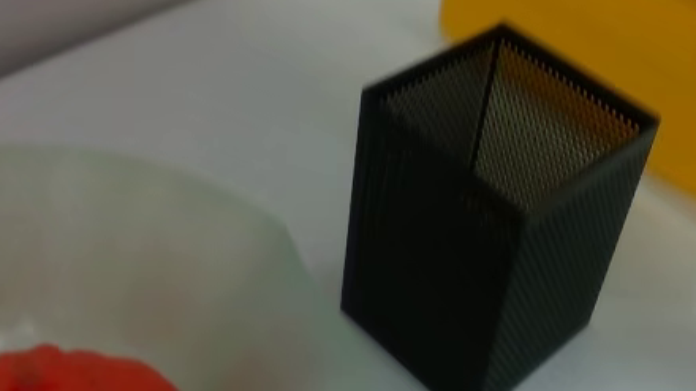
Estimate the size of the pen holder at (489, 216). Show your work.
Real size ~ 12.8 cm
Edge pixels: (415, 377), (534, 43)
Apparent size = sqrt((534 - 415)**2 + (377 - 43)**2) = 355 px
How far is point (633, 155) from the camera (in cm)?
31.4
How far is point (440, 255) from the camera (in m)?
0.310
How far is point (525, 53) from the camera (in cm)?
34.7
